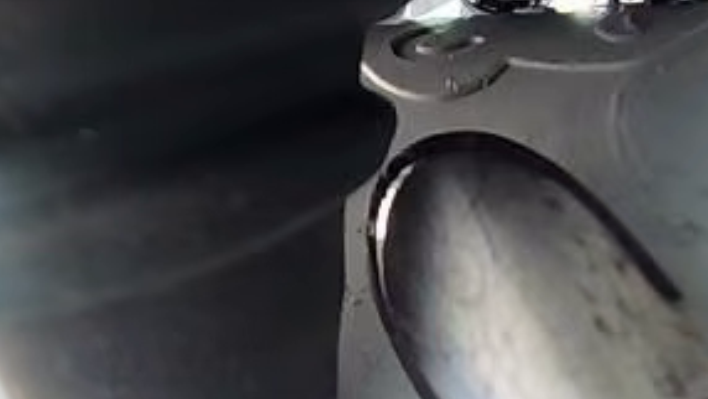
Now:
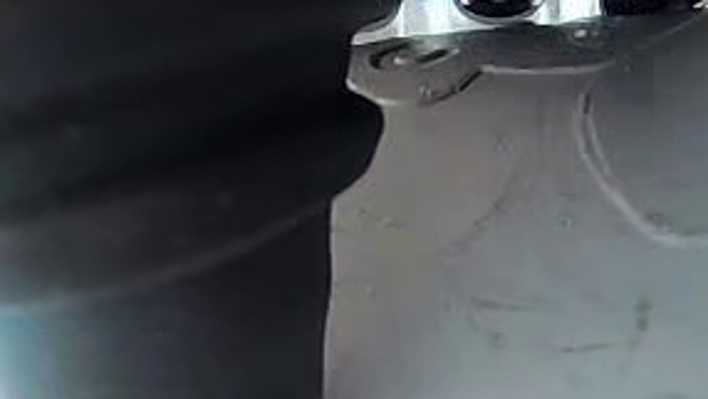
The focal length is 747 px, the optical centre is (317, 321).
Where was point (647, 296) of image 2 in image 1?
moved
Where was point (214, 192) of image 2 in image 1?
on the gripper
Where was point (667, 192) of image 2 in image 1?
moved
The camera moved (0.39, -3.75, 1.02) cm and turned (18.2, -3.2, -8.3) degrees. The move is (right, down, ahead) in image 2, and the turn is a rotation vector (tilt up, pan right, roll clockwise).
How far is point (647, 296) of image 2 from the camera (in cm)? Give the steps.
Match in image 1: it moved, so can't triangulate
Depth by eye ≈ 7.4 cm
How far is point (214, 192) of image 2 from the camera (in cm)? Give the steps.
Match in image 1: it moves with the camera, so can't triangulate
Depth by eye ≈ 5.4 cm
